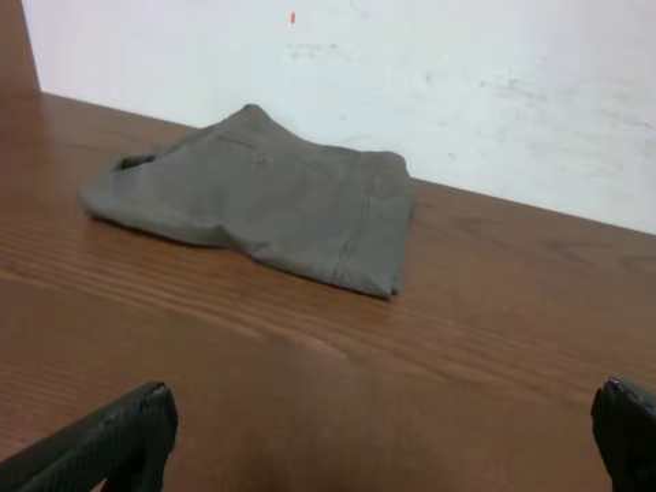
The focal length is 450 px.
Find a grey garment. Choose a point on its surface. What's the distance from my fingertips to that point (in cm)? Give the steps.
Where the fingertips would meet: pixel (381, 404), depth ≈ 9.5 cm
Grey garment: pixel (250, 190), depth ≈ 41.0 cm
Ahead = object depth - fingertip depth = 41.0 - 9.5 = 31.5 cm
Right of the fingertips ≈ -12.4 cm
Down from the fingertips ≈ -8.6 cm
Straight-line distance = √(ahead² + right² + down²) = √(31.5² + (-12.4)² + (-8.6)²) = 34.9 cm
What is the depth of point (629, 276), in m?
0.500
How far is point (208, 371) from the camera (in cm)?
28.7
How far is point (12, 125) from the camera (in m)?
0.512
